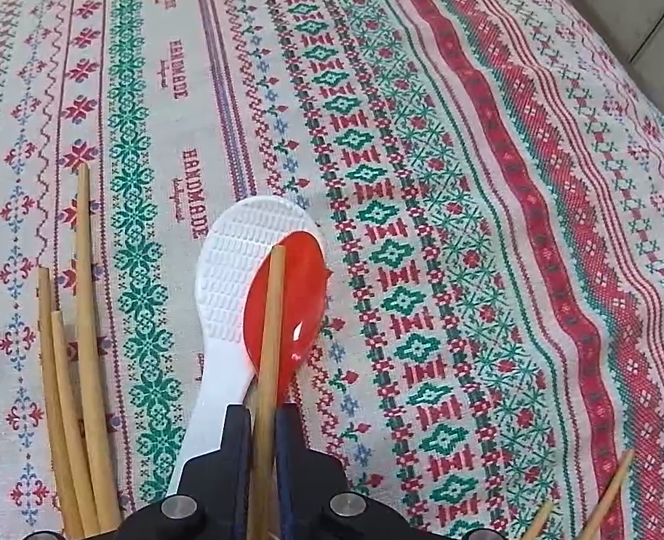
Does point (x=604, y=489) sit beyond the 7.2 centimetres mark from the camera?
Yep
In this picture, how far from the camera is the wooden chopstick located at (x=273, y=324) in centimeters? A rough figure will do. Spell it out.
Thirteen centimetres
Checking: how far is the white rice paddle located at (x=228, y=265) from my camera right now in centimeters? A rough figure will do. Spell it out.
Sixteen centimetres
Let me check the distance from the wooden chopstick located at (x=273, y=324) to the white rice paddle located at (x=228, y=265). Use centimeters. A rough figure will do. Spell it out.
Four centimetres
